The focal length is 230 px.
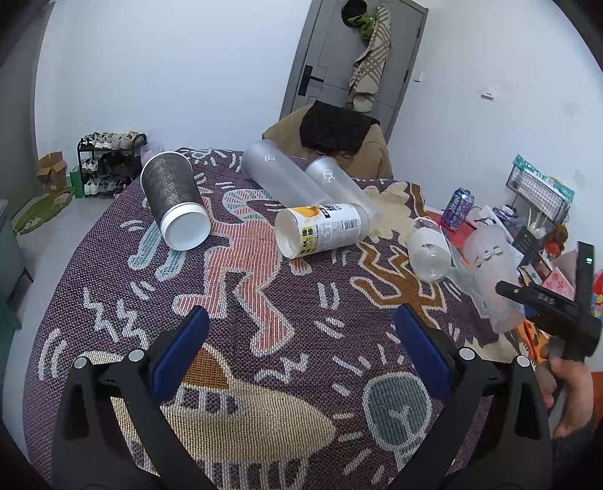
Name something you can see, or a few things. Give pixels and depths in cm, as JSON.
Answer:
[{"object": "patterned cloth", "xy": [241, 302], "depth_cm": 23.0}, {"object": "yellow-labelled cup", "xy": [320, 230], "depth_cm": 28.0}, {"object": "dark cup", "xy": [175, 204], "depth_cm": 23.5}, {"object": "coat", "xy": [335, 140], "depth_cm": 92.7}]

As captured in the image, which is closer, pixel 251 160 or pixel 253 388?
pixel 253 388

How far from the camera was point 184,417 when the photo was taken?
12.2 centimetres

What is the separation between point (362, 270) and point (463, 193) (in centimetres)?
41.8

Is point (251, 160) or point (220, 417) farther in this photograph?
point (251, 160)

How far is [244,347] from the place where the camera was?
0.628 feet

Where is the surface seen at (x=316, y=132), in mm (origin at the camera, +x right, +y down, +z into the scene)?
(66, -476, 939)

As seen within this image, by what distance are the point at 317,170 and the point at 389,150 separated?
1.59m

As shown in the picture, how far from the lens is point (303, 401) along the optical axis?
16.3 cm

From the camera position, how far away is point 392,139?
1.67 m

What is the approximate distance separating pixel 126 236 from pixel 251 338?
0.21 metres

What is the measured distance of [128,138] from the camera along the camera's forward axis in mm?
1190

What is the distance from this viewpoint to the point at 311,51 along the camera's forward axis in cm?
121.4

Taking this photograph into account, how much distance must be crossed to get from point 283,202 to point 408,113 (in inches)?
64.06

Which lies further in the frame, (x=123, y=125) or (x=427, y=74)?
(x=123, y=125)

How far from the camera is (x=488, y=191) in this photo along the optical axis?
824 mm

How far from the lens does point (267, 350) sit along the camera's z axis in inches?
7.65

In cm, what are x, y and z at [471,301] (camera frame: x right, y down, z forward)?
(29.7, 10.6, 31.7)
